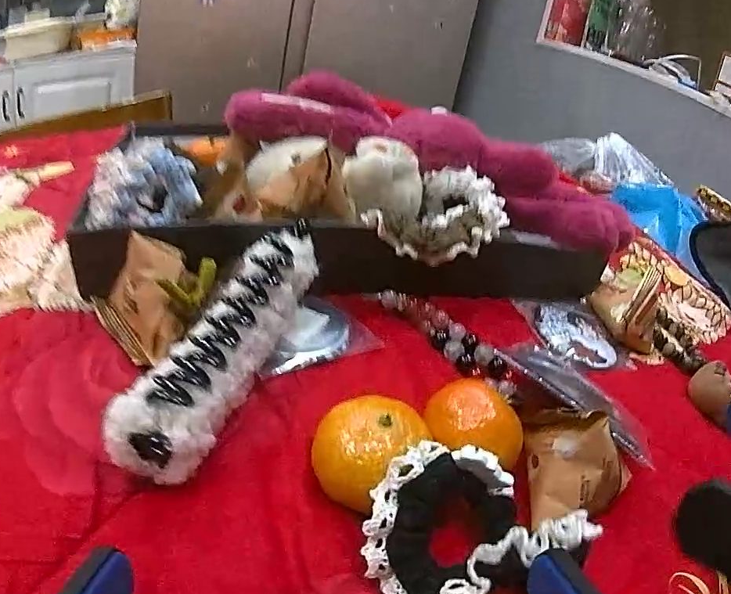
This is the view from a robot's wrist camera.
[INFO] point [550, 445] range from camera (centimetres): 15.7
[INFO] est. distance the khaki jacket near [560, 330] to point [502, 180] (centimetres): Not in view
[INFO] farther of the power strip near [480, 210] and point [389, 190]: Not visible
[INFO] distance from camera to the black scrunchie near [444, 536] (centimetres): 13.8
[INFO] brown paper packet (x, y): [570, 465]
